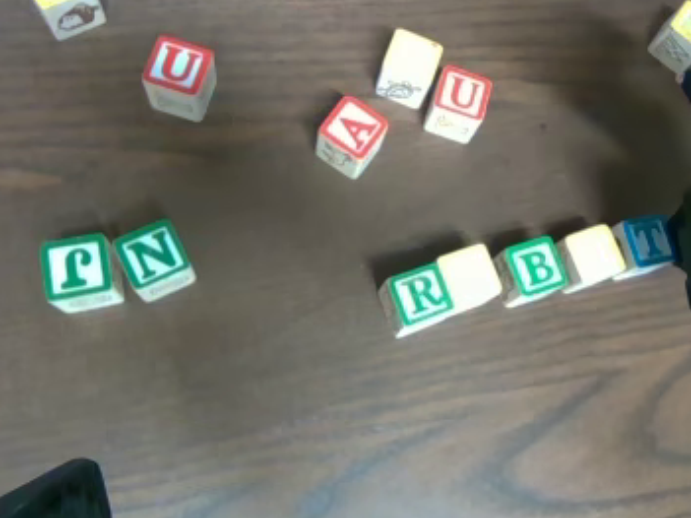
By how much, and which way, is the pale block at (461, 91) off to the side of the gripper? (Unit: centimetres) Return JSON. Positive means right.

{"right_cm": 2.9}

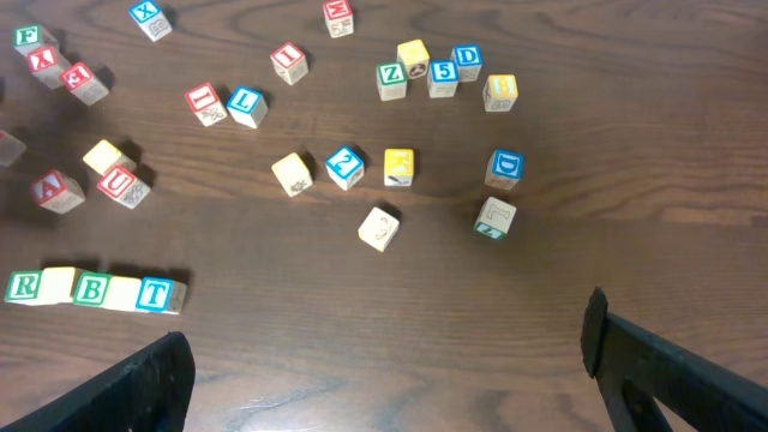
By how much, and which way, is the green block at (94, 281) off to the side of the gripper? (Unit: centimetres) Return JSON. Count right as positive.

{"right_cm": -27.5}

